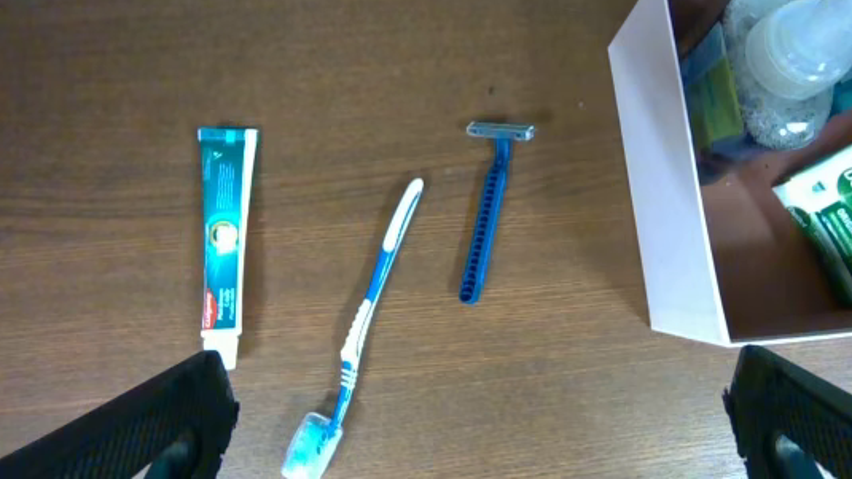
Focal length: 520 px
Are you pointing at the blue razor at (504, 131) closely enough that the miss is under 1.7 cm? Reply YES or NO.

NO

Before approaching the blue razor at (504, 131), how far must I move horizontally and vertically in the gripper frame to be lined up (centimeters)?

To line the gripper up with the blue razor at (504, 131) in its own frame, it should move 1.2 cm right and 3.6 cm down.

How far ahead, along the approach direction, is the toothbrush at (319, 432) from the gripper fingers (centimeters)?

It's 13.1 cm.

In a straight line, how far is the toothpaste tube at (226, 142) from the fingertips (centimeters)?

I'd put it at 28.2 cm.

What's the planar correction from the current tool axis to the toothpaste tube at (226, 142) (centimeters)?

Move the gripper 16.0 cm left and 4.0 cm down.

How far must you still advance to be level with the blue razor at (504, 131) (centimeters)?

24.0 cm or so.

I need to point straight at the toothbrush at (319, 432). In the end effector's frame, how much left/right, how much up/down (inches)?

In the gripper's frame, pointing the fingers straight at the toothbrush at (319, 432) calls for a shift of 3.7 in left and 7.0 in down.

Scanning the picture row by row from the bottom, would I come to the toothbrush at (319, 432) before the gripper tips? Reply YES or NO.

YES.

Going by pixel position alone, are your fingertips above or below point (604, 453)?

The fingertips appear above point (604, 453) in the photo.

